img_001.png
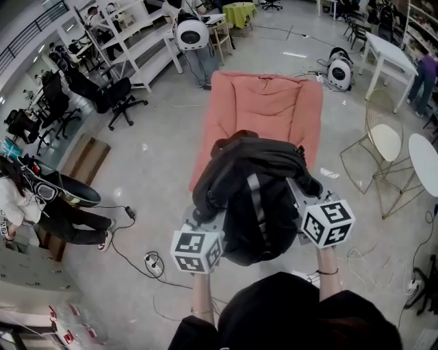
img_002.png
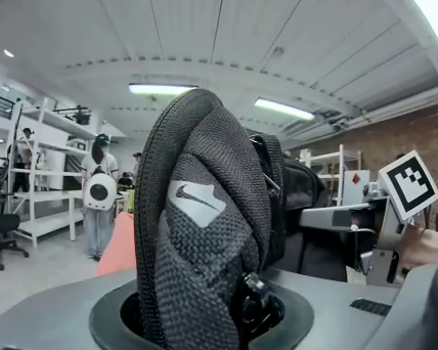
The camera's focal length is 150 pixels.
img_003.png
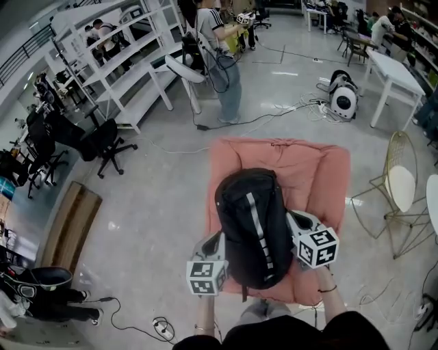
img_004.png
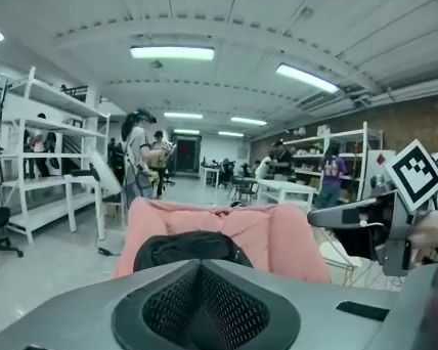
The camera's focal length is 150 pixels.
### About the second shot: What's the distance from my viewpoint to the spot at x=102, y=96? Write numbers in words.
two hundred ninety-two centimetres

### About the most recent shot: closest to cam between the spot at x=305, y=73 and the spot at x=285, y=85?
the spot at x=305, y=73

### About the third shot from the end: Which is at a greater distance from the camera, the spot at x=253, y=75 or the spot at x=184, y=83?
the spot at x=184, y=83

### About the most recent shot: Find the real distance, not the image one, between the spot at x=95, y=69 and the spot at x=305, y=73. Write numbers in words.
four hundred seven centimetres

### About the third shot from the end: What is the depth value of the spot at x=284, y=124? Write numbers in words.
four hundred thirty-four centimetres

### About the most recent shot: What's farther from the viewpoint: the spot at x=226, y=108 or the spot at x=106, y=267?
the spot at x=226, y=108

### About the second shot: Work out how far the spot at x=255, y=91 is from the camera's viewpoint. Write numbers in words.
two hundred ninety-four centimetres

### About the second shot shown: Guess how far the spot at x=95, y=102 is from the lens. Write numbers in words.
three hundred centimetres

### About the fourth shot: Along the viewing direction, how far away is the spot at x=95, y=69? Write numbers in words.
two hundred thirty-seven centimetres

